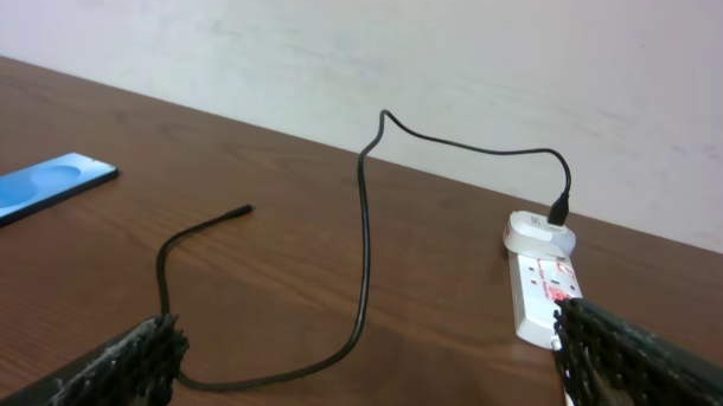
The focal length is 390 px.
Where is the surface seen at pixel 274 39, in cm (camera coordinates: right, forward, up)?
(-13.5, 59.3, 25.4)

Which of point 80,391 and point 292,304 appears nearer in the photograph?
point 80,391

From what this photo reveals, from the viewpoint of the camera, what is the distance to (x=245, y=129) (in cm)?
64.4

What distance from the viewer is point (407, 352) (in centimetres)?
31.0

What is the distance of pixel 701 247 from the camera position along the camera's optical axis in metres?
0.575

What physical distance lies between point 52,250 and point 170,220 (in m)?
0.100

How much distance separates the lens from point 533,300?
13.99 inches

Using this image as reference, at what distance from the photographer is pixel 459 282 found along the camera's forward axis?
400 millimetres

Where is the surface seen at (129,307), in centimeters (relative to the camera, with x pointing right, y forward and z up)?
(-18.1, 29.6, -8.1)

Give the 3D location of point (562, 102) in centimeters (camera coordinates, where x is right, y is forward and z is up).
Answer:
(28.2, 54.0, 14.1)

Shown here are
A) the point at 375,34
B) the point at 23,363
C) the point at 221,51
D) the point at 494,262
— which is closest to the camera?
the point at 23,363

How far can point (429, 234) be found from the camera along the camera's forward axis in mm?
467

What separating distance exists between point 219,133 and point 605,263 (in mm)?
579

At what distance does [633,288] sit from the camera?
1.477 ft

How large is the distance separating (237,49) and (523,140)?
0.468 metres

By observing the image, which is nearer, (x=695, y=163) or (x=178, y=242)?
(x=178, y=242)

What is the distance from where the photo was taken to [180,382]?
252 millimetres

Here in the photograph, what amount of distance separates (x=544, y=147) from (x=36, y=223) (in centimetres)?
62.6

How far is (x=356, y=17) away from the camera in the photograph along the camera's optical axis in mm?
551

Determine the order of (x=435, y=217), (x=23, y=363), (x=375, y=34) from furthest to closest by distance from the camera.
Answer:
(x=375, y=34)
(x=435, y=217)
(x=23, y=363)

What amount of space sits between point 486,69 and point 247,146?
1.213ft

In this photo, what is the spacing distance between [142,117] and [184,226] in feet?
1.046
